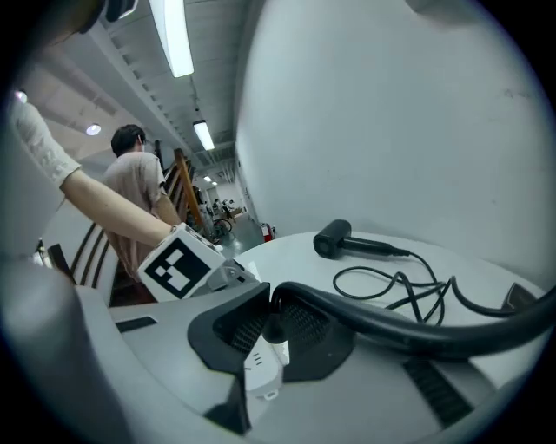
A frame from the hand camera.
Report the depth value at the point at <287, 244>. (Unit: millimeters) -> 465 mm.
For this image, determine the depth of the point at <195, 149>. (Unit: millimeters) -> 2736 mm.
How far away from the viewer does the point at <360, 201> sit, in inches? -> 16 in.
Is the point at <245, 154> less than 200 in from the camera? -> Yes.
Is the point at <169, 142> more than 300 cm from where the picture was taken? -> No.
